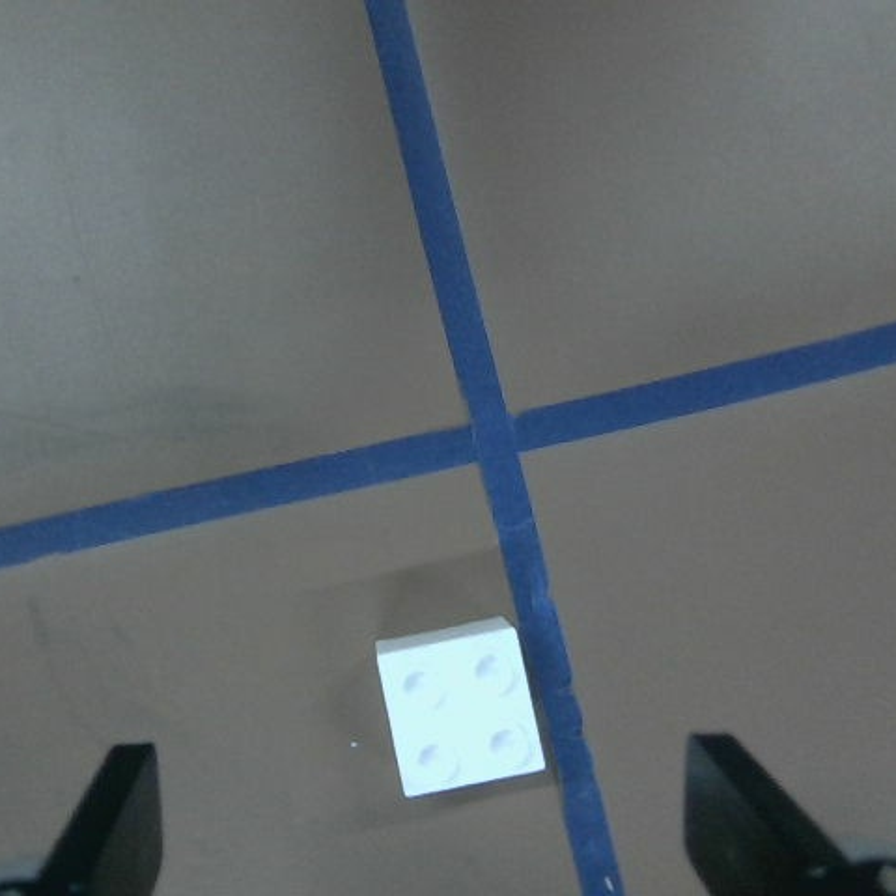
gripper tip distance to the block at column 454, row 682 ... 37 mm
